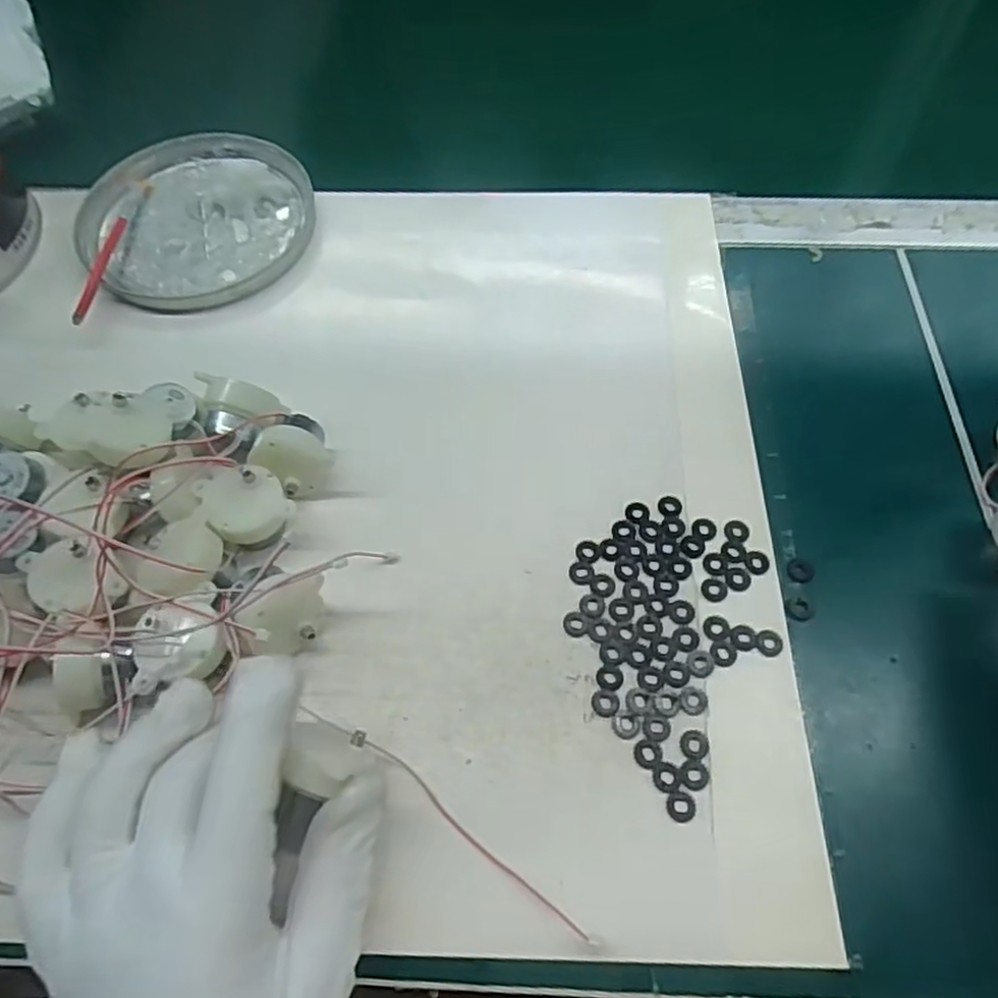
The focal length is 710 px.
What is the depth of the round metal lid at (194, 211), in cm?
40.8
